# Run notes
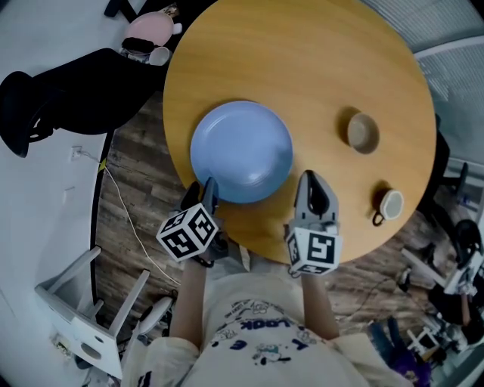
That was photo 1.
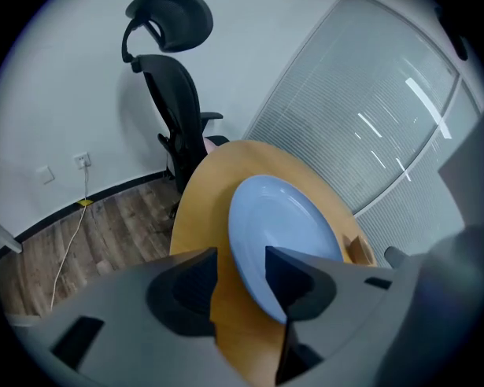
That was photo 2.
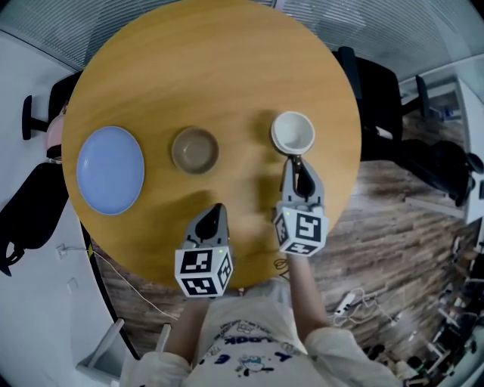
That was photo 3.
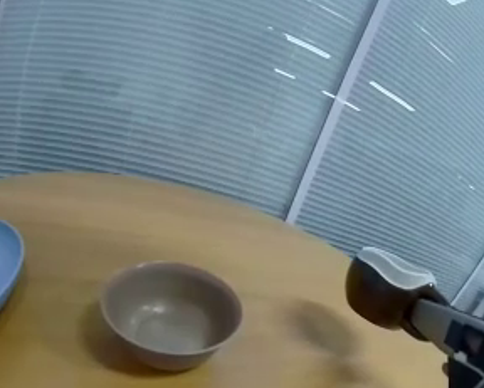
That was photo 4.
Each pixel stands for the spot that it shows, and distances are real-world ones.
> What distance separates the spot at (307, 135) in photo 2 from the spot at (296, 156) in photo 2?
approximately 0.165 metres
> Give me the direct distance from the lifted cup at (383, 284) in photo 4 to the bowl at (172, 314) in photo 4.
approximately 0.208 metres
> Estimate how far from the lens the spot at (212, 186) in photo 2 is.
approximately 0.196 metres
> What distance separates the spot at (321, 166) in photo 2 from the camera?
approximately 0.724 metres
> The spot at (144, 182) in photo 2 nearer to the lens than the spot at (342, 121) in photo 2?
no
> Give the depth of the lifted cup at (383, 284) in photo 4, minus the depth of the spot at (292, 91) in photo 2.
-0.434 metres
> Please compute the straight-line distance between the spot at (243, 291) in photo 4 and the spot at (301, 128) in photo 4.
approximately 0.587 metres
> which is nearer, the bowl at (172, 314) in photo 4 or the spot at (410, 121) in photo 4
the bowl at (172, 314) in photo 4
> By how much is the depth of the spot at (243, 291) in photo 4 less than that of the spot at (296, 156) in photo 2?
0.497 metres
